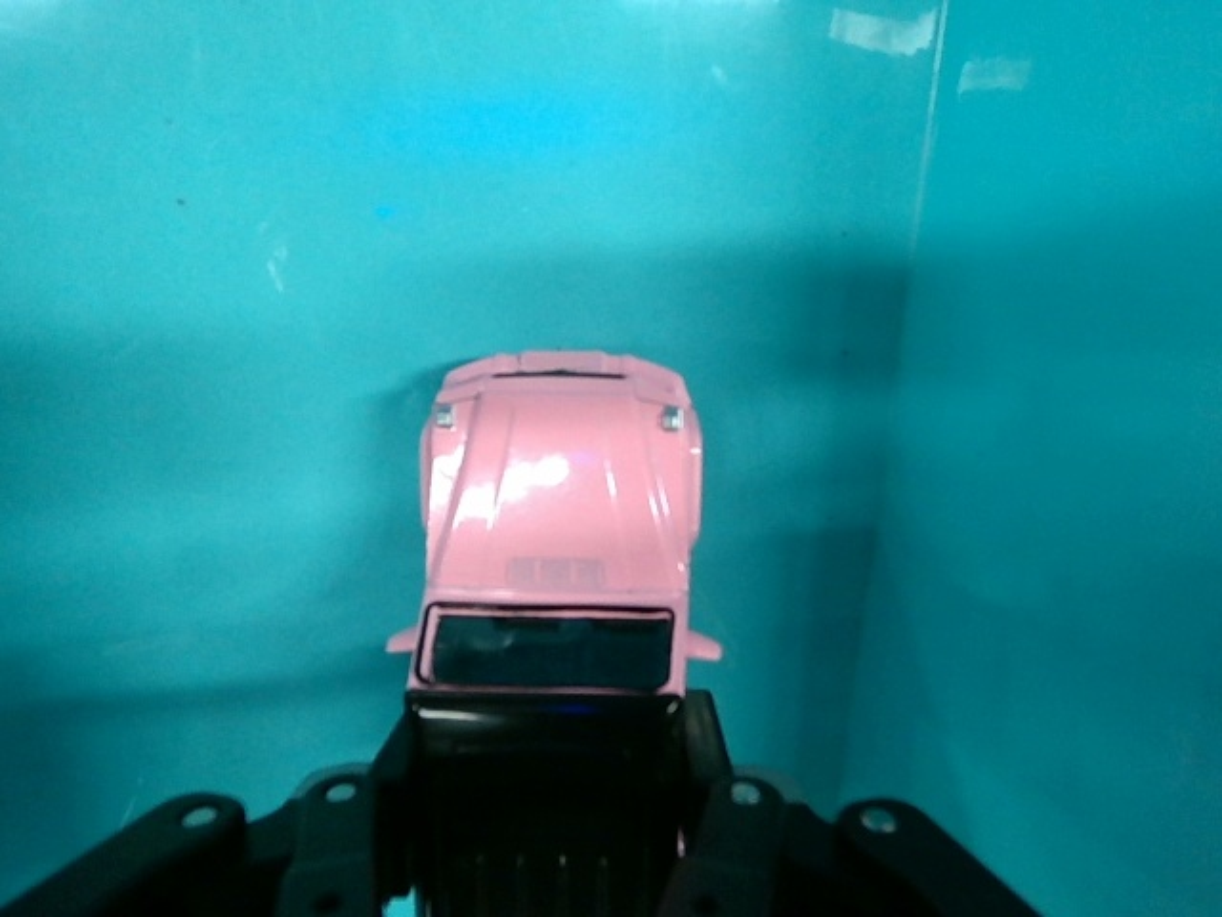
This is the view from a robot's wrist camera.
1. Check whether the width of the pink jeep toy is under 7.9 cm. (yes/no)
yes
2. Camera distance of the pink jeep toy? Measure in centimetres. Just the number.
14.2
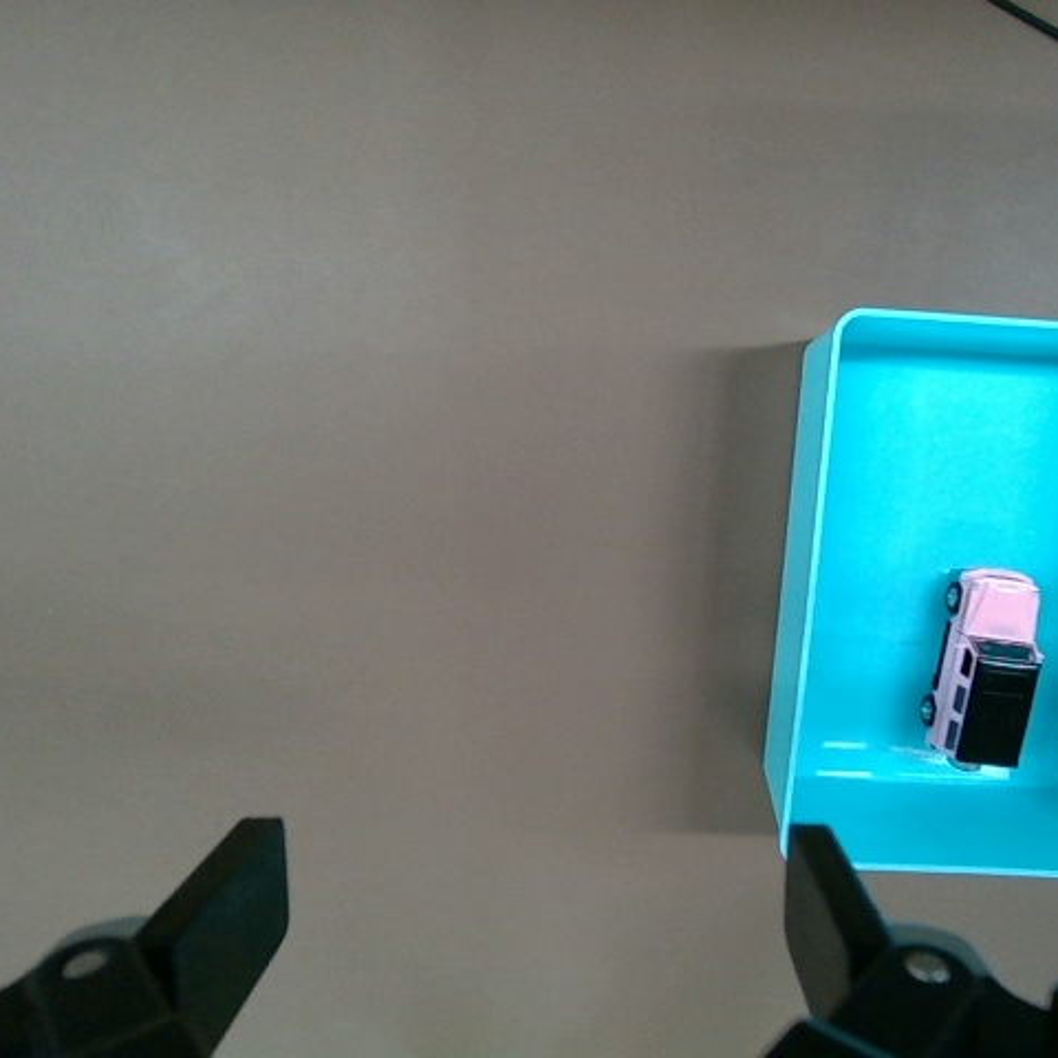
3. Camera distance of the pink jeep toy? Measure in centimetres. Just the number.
53.6
